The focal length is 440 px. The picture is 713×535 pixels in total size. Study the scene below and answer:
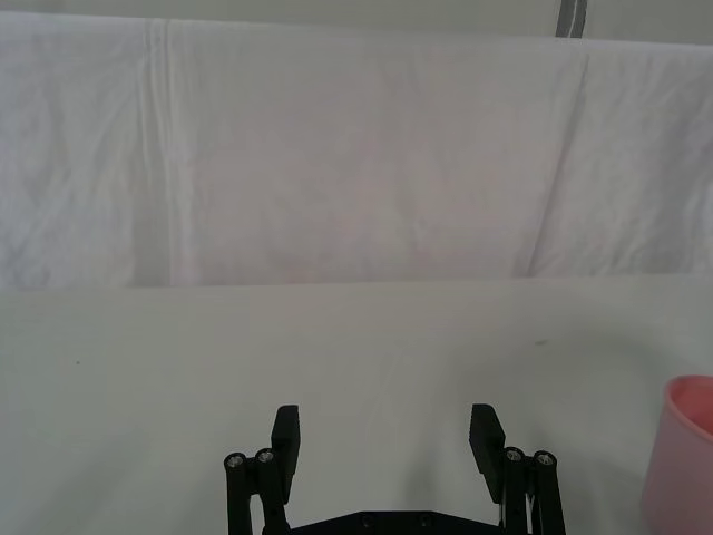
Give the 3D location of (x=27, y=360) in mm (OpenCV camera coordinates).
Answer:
(-316, 88, 415)

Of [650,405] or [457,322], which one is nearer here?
[650,405]

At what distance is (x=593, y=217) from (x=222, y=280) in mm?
538

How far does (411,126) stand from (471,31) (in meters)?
0.152

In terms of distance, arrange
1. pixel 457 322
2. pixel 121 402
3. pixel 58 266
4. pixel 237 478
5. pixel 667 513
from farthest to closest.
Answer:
pixel 58 266 → pixel 457 322 → pixel 121 402 → pixel 667 513 → pixel 237 478

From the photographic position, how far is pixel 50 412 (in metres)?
0.358

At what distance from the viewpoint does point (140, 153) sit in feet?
1.710

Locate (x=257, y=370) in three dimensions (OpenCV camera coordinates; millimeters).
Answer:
(-96, 96, 413)

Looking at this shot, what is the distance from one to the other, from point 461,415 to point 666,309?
1.148 feet

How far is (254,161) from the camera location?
1.774 ft

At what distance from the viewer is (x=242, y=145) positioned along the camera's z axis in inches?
20.90

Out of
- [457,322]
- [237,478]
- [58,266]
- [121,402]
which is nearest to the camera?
[237,478]

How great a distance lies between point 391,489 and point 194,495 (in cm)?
13.4

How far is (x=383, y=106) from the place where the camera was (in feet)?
1.741

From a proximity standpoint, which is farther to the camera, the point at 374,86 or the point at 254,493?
the point at 374,86

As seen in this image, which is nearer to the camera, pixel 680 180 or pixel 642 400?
pixel 642 400

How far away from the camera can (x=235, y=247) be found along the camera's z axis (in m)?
0.590

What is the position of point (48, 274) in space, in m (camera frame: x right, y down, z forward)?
(-0.408, 0.009, 0.573)

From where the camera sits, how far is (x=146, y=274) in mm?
590

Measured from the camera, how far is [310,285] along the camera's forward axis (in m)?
0.570

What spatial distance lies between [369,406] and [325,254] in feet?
0.907

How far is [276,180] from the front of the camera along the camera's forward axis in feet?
1.823

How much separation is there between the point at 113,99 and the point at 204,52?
11.7 cm
